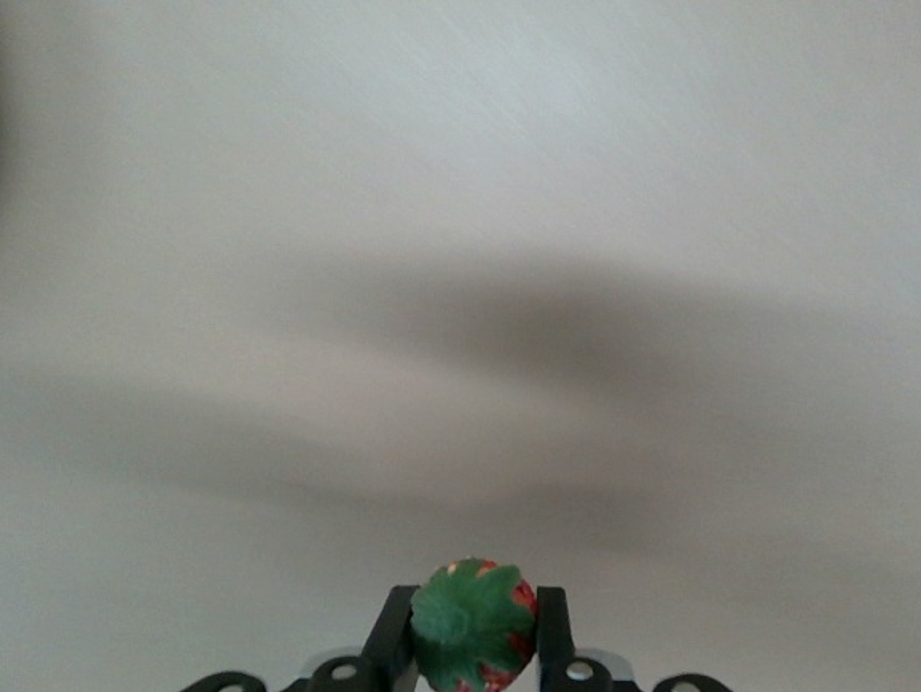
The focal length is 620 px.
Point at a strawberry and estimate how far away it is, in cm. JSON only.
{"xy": [475, 609], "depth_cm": 13.5}
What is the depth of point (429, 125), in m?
0.198
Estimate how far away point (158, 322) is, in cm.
22.2
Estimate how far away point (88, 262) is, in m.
0.216
